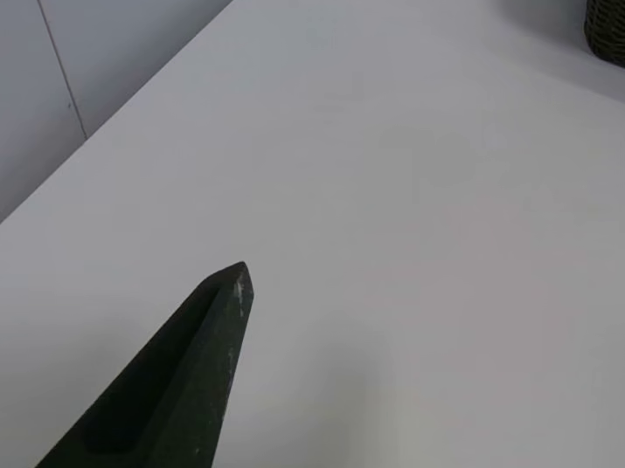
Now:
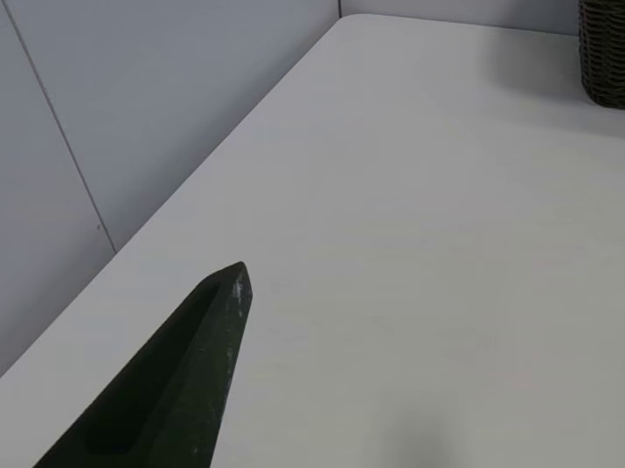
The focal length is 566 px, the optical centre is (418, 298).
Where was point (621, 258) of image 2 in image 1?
[587, 224]
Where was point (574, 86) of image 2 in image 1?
[576, 30]
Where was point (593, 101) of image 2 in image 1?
[591, 51]
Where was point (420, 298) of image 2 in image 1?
[394, 235]
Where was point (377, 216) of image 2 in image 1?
[361, 141]
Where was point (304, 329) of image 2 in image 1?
[278, 251]
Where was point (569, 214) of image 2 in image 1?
[547, 171]
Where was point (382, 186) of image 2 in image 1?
[369, 109]
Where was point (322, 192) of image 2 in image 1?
[308, 105]
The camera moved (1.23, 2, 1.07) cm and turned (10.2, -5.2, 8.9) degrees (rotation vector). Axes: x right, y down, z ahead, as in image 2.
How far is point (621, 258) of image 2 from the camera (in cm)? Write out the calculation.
Same point in image 1: (587, 224)
Lens distortion: small
With the camera's turn undone = (587, 224) rotated by (-10.2, 5.2, -8.9) degrees = (636, 294)
Shift in y = 294 - 258 = 36 px
Pixels from centre = 294 - 298 = -4 px
Depth = (focal length * move down - pixels from centre * move ahead) / shift = (566 * 2 - (-4) * 1.07) / 36 = (1132 - (-4.28)) / 36 = 1136.28 / 36 = 31.6 cm
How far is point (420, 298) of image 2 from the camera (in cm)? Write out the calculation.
Same point in image 1: (394, 235)
Lens distortion: small
With the camera's turn undone = (394, 235) rotated by (-10.2, 5.2, -8.9) degrees = (444, 336)
Shift in y = 336 - 298 = 38 px
Pixels from centre = 336 - 298 = 38 px
Depth = (focal length * move down - pixels from centre * move ahead) / shift = (566 * 2 - 38 * 1.07) / 38 = (1132 - 40.66) / 38 = 1091.34 / 38 = 28.7 cm
